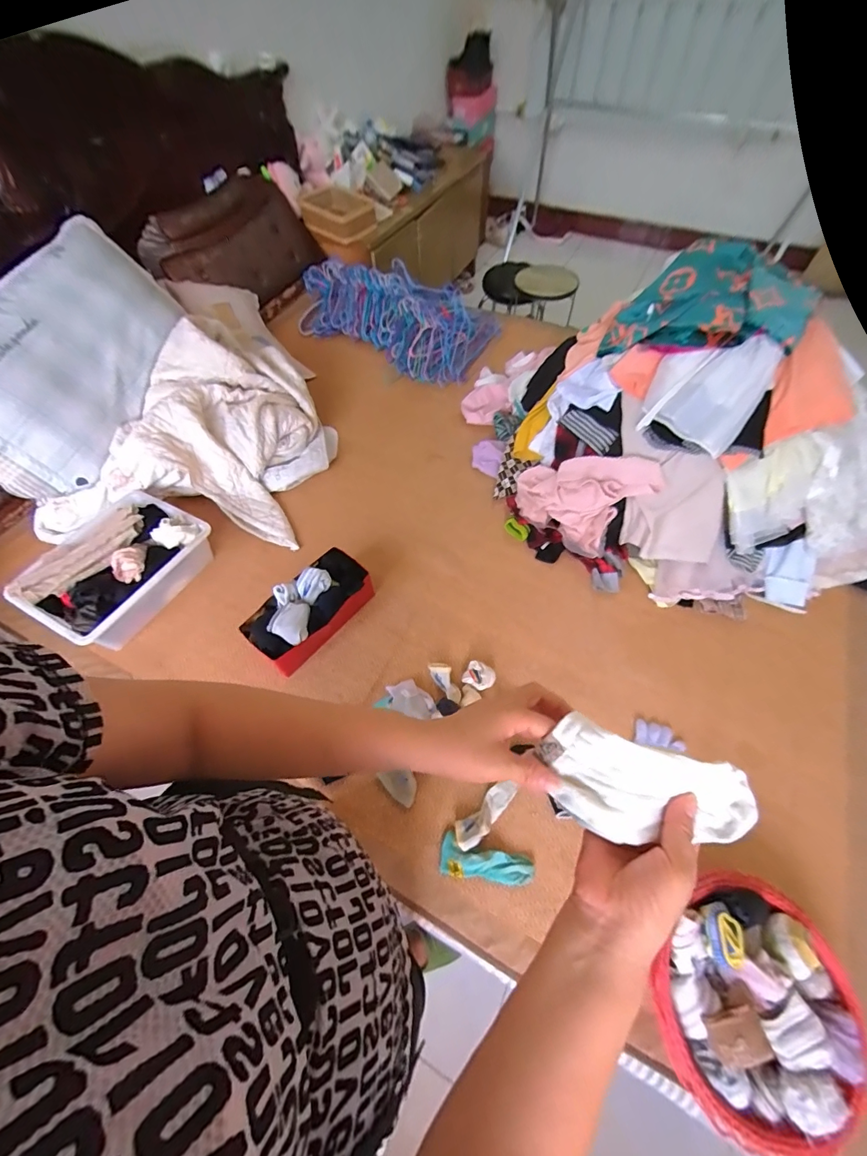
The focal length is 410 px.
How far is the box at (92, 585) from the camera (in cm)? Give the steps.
Edge pixels: (49, 629), (192, 515)
Physical size ≈ 44.2 cm
Apparent size = √((192 − 49)² + (629 − 515)²) = 183 px
Depth = focal length × physical size / apparent size = 410 × 44.2 / 183 = 99.0 cm
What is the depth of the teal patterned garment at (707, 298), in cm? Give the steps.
Edge pixels: (620, 309), (817, 303)
Physical size ≈ 45.1 cm
Apparent size = √((817 − 620)² + (309 − 303)²) = 197 px
Depth = focal length × physical size / apparent size = 410 × 45.1 / 197 = 93.9 cm
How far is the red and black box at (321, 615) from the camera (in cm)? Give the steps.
Edge pixels: (261, 653), (357, 561)
Physical size ≈ 30.3 cm
Apparent size = √((357 − 261)² + (653 − 561)²) = 133 px
Depth = focal length × physical size / apparent size = 410 × 30.3 / 133 = 93.4 cm
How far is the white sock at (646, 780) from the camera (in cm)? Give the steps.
Edge pixels: (537, 751), (756, 825)
Physical size ≈ 18.3 cm
Apparent size = √((756 − 537)² + (825 − 751)²) = 231 px
Depth = focal length × physical size / apparent size = 410 × 18.3 / 231 = 32.5 cm
